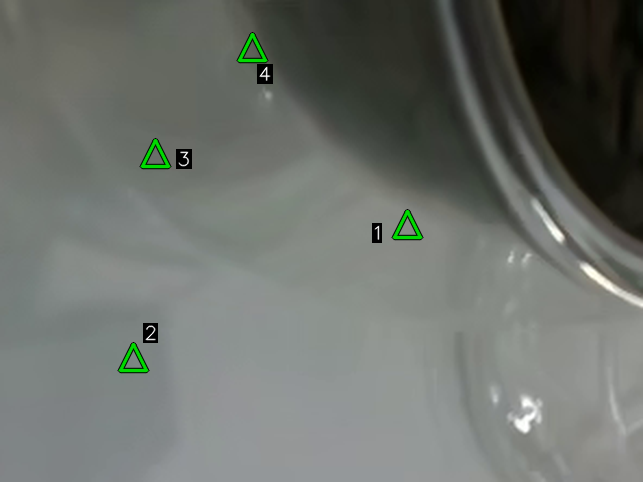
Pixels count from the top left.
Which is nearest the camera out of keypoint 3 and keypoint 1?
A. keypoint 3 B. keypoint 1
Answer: A
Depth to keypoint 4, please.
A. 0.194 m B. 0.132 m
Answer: A
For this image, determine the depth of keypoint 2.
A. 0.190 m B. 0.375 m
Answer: A
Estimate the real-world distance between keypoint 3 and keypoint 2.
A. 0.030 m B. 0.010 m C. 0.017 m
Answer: A
